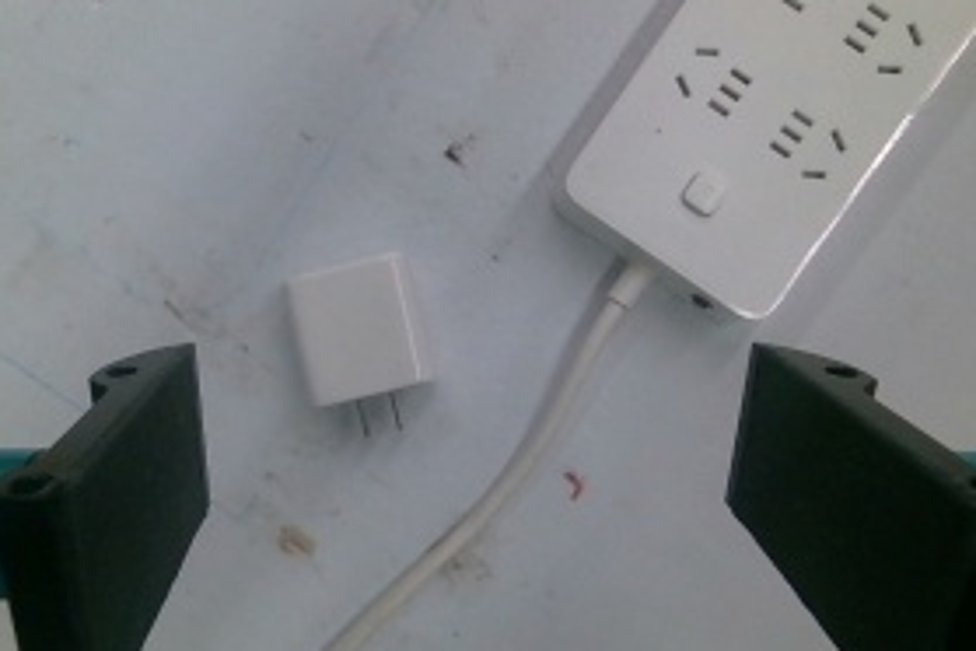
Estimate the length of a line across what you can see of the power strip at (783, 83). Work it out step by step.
True span ≈ 8.6 cm
Edges: (680, 7), (883, 157)
Apparent span = √((883 - 680)² + (157 - 7)²) = 252 px
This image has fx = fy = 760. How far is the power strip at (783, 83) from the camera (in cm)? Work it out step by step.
Distance from the camera = focal length × true span / apparent span = 760 × 8.6 / 252 = 25.9 cm
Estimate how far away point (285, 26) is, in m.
0.298
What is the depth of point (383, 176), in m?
0.297
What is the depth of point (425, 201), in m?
0.296
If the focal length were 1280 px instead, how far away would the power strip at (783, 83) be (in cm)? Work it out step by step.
Distance from the camera = focal length × true span / apparent span = 1280 × 8.6 / 252 = 43.7 cm
